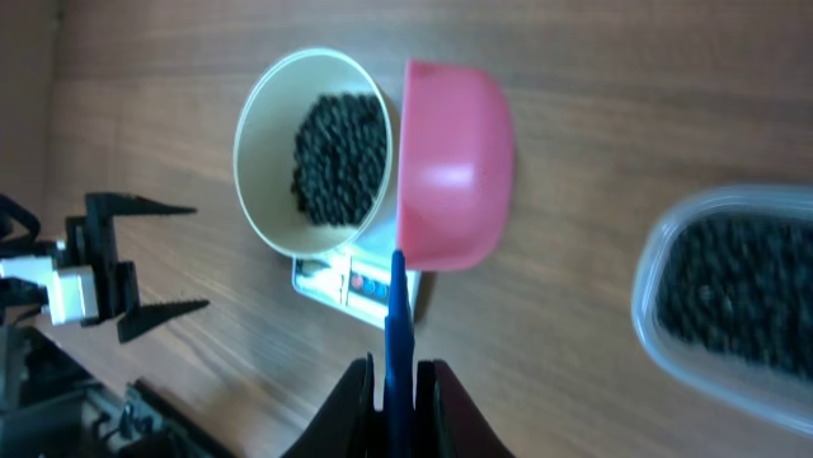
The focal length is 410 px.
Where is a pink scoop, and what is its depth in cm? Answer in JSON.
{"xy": [455, 167], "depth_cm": 15.0}
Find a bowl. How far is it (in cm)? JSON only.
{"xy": [314, 71], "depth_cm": 35.8}
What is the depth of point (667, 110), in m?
0.299
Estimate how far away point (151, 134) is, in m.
0.626
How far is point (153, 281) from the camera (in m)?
0.635
